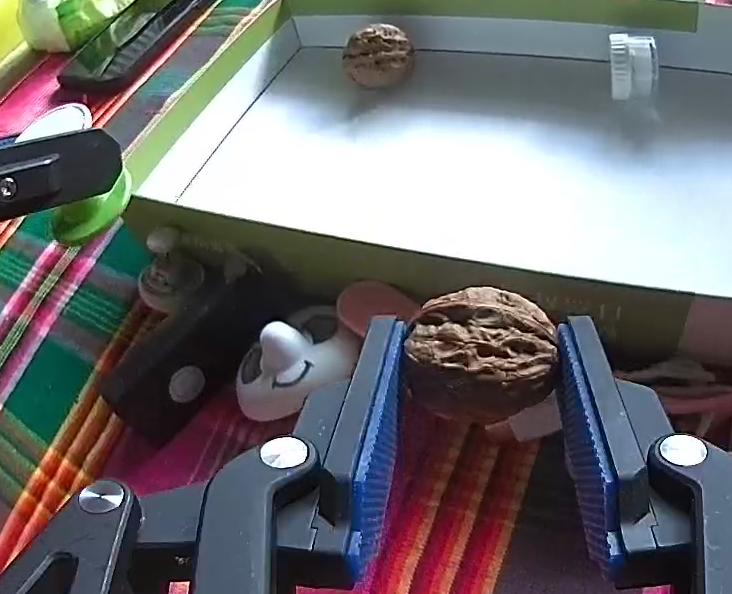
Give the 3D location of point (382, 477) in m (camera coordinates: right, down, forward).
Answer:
(0.002, 0.028, 0.094)

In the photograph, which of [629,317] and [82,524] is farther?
[629,317]

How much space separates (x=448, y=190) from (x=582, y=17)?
10.0cm

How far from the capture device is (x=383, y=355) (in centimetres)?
10.9

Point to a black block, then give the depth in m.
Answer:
[180, 370], 0.184 m

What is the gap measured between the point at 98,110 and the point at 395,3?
0.192 m

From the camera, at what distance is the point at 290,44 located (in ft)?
0.985

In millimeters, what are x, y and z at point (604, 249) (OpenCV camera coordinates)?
(78, -14, 190)

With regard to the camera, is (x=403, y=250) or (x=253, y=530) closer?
(x=253, y=530)

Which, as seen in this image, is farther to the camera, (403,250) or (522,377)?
(403,250)

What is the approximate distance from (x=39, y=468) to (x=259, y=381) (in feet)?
0.337

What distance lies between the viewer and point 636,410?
0.088 metres

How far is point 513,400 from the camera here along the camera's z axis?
110 millimetres

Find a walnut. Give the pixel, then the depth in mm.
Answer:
[480, 355], 110 mm

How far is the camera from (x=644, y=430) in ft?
0.275

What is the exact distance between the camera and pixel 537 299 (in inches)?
6.26

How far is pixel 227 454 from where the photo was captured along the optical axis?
0.611 ft

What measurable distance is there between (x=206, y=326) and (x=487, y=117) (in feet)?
0.459

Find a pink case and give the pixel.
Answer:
(380,305)

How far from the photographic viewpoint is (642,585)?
0.229ft
